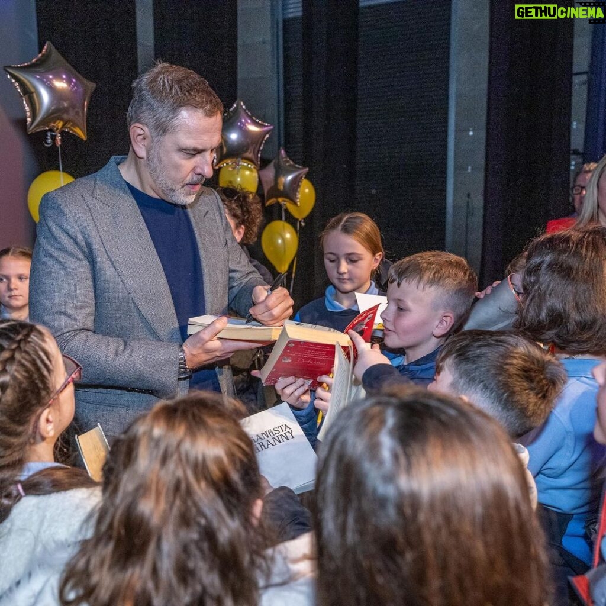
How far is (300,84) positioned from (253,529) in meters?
5.60

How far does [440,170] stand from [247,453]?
511 centimetres

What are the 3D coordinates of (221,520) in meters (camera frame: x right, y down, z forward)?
(-0.11, 0.30, 0.87)

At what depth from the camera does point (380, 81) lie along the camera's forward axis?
5863 mm

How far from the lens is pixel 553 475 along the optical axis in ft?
5.08

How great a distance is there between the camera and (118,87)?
13.0 feet

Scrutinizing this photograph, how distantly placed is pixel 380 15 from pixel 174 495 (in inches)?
227

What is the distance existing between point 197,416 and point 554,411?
971mm

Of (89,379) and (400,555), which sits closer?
(400,555)

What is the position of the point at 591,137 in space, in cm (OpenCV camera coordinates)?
(223, -128, 488)

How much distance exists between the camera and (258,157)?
475 cm

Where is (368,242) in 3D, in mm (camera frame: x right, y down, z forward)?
(303, -279, 2902)

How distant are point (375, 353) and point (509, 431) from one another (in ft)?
1.15

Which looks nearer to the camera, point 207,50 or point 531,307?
point 531,307

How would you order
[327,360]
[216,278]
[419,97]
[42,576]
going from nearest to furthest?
[42,576] → [327,360] → [216,278] → [419,97]

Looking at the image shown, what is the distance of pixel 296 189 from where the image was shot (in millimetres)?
4859

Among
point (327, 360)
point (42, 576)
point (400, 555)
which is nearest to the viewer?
point (400, 555)

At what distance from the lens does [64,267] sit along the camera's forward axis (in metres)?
1.69

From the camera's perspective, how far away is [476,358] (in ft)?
4.49

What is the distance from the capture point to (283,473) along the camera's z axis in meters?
1.47

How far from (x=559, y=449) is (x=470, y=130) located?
14.5 ft

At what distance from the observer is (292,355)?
60.7 inches

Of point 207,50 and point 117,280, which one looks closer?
point 117,280
